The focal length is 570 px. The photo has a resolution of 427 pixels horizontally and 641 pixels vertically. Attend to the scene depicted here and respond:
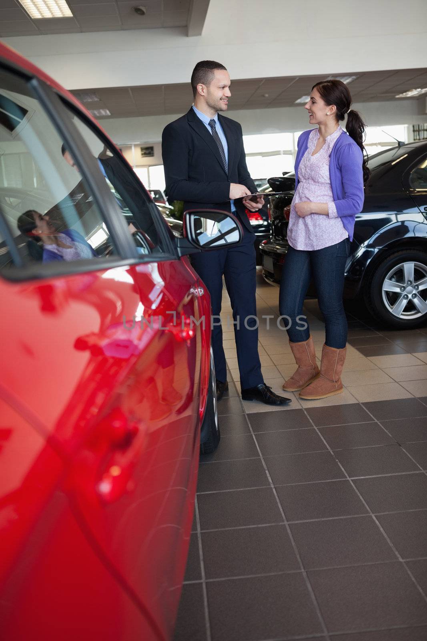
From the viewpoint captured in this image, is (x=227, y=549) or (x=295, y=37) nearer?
(x=227, y=549)

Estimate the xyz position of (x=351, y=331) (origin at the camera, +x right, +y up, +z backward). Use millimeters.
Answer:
(1181, -94, -4879)

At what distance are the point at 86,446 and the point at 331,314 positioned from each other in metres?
2.81

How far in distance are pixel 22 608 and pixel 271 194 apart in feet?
12.5

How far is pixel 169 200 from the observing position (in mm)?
3330

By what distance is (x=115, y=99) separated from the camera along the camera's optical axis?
14.4 meters

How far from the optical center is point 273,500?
2266 mm

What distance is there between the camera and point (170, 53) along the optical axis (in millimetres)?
11031

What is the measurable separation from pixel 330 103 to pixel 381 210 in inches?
66.2

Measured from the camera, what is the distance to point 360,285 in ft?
14.9

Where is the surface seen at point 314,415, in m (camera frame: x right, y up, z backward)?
(0.56, -0.52, -3.15)

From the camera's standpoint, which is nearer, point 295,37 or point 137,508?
point 137,508

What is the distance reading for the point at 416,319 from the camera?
4.69m

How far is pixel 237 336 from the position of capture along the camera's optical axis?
3.29m

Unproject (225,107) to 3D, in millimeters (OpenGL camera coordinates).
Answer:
(65, 1142, -3068)

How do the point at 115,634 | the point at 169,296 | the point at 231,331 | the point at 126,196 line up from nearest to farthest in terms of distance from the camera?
the point at 115,634 < the point at 169,296 < the point at 126,196 < the point at 231,331

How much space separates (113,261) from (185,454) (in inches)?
16.2

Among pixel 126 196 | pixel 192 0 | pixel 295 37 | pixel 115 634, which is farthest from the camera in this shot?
pixel 295 37

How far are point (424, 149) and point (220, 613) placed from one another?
13.6 ft

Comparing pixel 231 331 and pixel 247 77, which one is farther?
pixel 247 77

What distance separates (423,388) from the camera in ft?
11.3

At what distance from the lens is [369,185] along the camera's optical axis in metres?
4.64

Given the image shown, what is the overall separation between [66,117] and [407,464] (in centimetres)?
204
